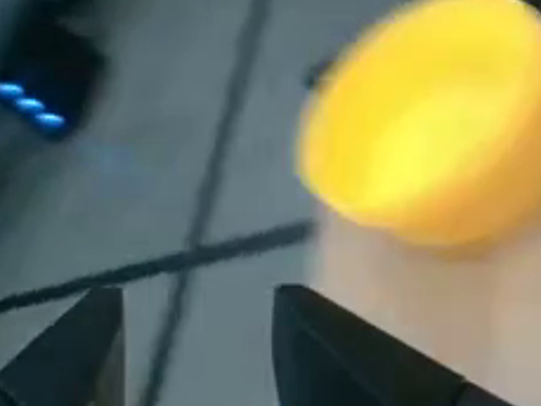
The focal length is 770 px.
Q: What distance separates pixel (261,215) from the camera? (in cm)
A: ~216.0 cm.
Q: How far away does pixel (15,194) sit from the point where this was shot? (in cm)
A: ~350.3 cm.
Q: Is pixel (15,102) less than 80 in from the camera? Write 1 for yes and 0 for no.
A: 0
